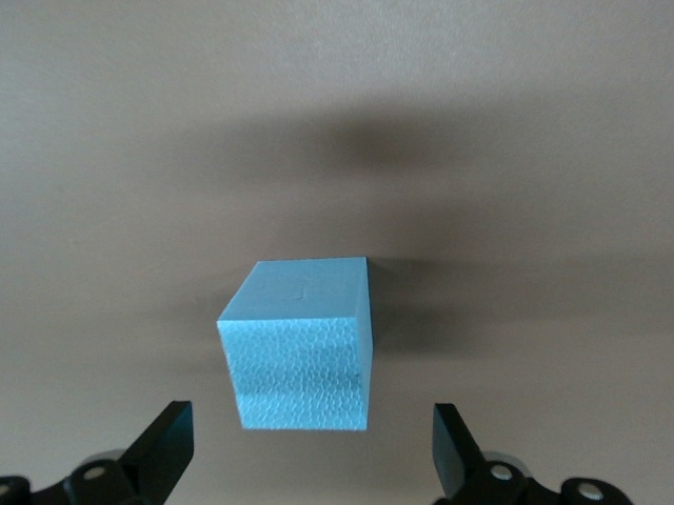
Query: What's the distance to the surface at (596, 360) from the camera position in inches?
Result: In camera coordinates, the surface at (596, 360) has a depth of 9.2 inches.
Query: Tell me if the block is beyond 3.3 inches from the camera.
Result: yes
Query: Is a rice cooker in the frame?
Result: no
